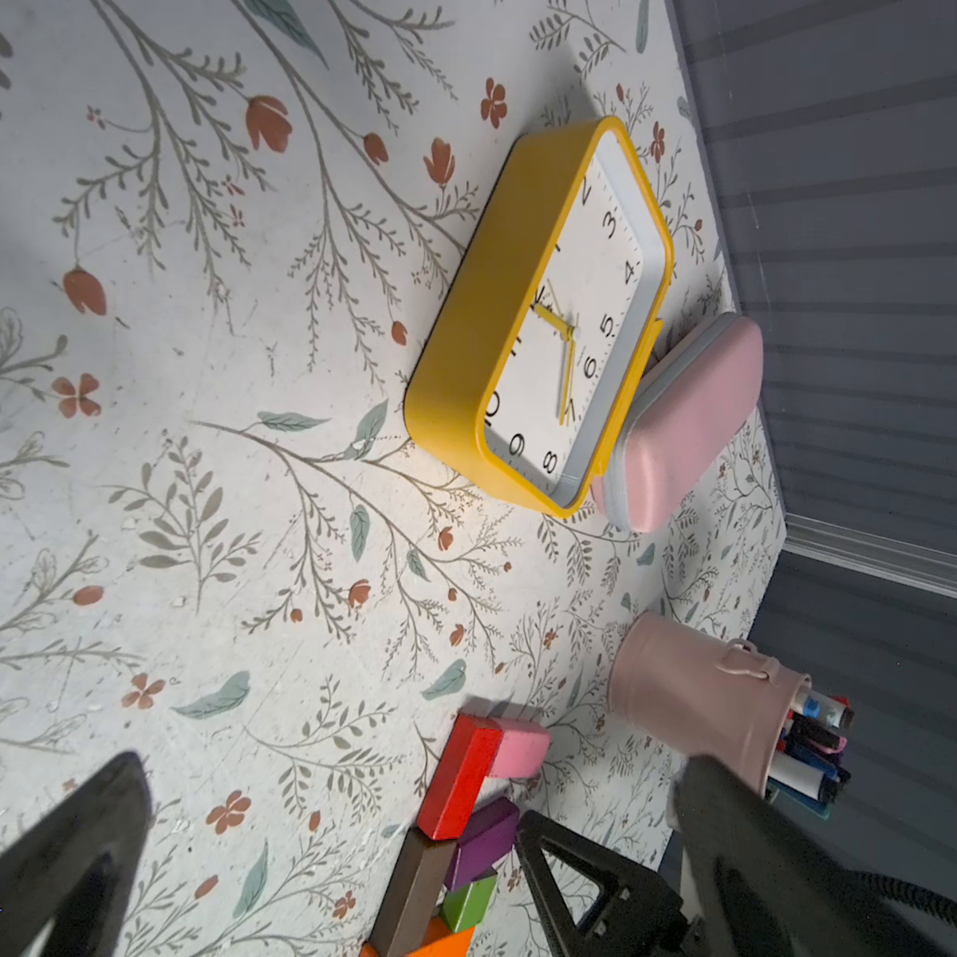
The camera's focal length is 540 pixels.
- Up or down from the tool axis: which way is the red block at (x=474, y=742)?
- Down
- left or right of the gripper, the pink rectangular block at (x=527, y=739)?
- Right
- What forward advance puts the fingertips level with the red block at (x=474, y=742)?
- 138 mm
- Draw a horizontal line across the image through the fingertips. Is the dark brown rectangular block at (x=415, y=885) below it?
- Yes
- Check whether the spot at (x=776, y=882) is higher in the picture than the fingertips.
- No
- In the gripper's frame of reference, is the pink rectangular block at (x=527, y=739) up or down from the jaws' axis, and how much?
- Down by 192 mm
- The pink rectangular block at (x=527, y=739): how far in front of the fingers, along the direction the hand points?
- 162 mm
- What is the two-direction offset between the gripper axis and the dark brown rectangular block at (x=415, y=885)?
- Left by 1 mm / down by 219 mm
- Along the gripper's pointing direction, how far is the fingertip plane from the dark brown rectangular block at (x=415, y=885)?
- 99 mm
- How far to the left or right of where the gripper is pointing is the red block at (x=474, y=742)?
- Right by 31 mm
